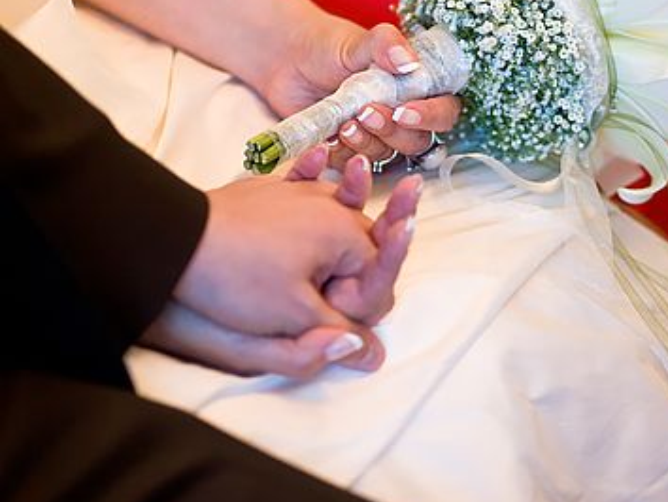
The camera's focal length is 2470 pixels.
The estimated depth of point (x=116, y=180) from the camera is 4.5 ft.
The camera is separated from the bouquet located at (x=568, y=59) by 4.9 ft.
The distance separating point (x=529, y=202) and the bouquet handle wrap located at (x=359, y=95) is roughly 0.4 ft.
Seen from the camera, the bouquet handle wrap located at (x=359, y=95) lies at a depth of 5.0 ft.
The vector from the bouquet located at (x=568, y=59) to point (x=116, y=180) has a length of 1.0 ft.
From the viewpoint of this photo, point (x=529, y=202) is 5.1 ft away.
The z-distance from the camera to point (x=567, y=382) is 4.8 ft.
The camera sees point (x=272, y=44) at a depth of 5.3 ft.
